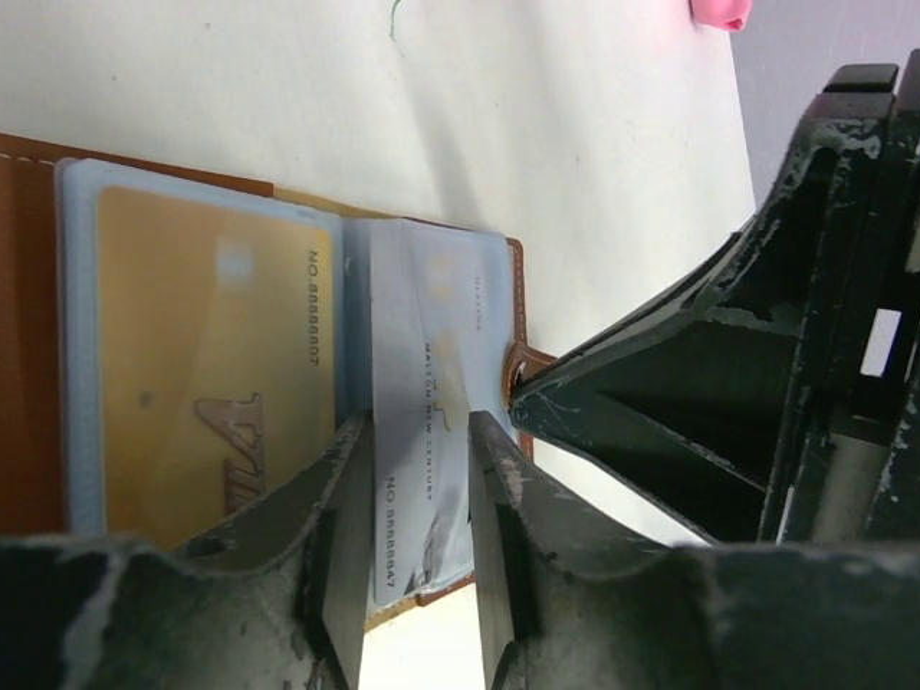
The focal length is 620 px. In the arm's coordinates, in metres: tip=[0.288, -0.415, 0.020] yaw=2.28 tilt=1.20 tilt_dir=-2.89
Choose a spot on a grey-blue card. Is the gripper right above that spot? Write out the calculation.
Grey-blue card: at (414, 302)
Going straight down, the gripper lands at: (414, 424)
Gap right in the picture ≈ 0.000 m
Gap up in the picture ≈ 0.029 m
Picture right, in the arm's axes = (cos(yaw), sin(yaw)) = (cos(2.28), sin(2.28)) = (-0.651, 0.759)
Picture up, in the arm's axes = (-sin(yaw), cos(yaw)) = (-0.759, -0.651)
Move = gap right * picture right + gap up * picture up = 0.000 * (-0.651, 0.759) + 0.029 * (-0.759, -0.651) = (-0.022, -0.019) m
Goal = tip + move = (0.288, -0.415) + (-0.022, -0.019) = (0.266, -0.434) m
Length of the move = sqrt((-0.022)^2 + (-0.019)^2) = 0.029 m
Lined up (within 0.02 m)? 0.029 >= 0.02, so no
